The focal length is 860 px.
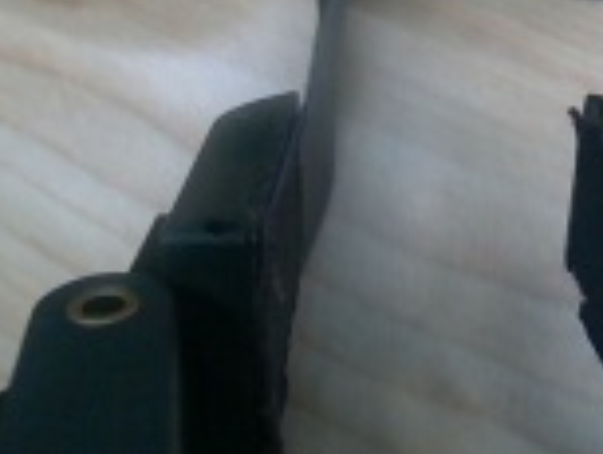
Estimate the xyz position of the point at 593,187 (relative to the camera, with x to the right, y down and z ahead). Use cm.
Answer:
(3.4, -0.5, 9.7)

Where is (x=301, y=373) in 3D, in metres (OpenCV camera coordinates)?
(0.000, 0.023, 0.140)

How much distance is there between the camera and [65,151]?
0.155 meters

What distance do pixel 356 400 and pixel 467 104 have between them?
0.057 metres

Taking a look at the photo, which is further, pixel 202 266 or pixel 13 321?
pixel 13 321

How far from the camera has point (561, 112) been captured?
0.504 ft

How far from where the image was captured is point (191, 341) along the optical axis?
3.12 inches

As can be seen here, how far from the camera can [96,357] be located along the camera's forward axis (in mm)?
67

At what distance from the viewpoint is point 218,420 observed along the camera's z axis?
8.2 cm

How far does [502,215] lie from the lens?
14.8 cm

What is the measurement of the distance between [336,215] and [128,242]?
0.036 meters

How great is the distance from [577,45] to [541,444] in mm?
73

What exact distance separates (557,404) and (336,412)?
35mm

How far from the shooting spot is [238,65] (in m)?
0.160

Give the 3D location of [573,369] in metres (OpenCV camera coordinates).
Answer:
(0.044, 0.023, 0.138)

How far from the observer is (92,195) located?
0.152 m

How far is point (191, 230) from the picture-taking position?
7.7cm

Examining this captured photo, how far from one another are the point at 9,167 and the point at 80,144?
0.042 feet

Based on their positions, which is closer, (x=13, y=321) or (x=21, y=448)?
(x=21, y=448)
